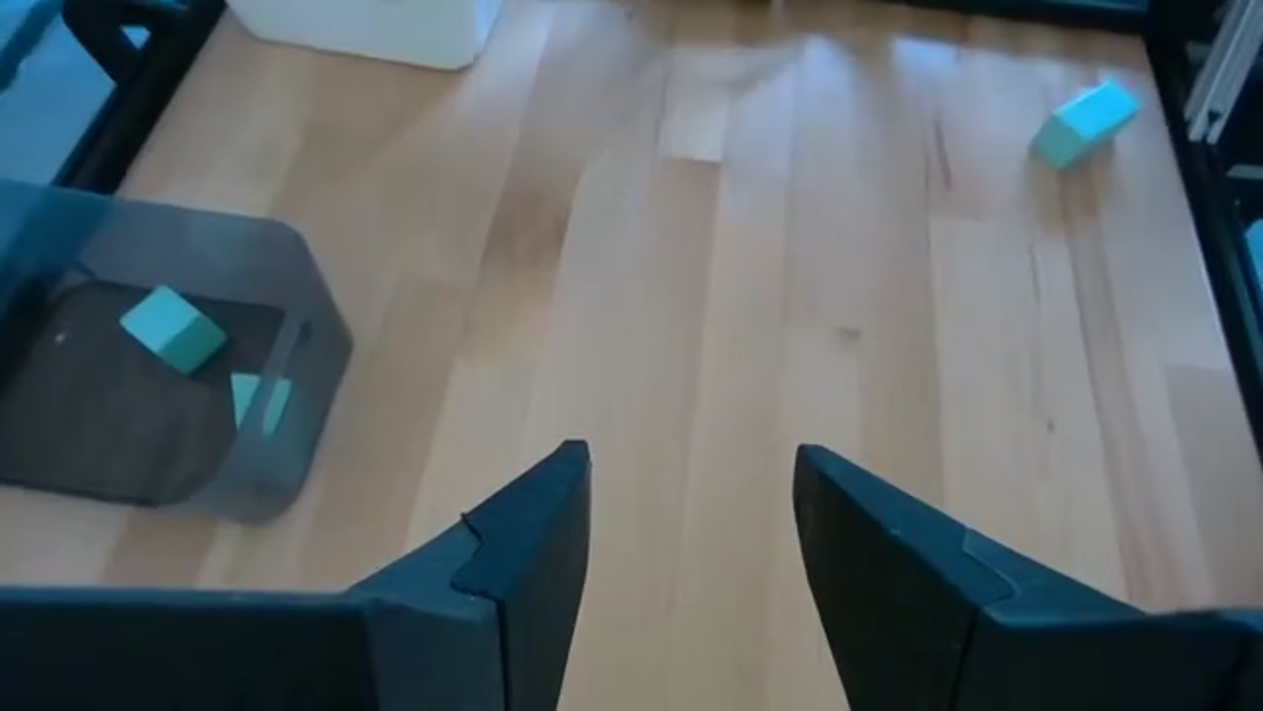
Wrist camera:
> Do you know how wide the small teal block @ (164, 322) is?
Around 3.0 centimeters across.
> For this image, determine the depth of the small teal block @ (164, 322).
Roughly 33.9 centimeters.
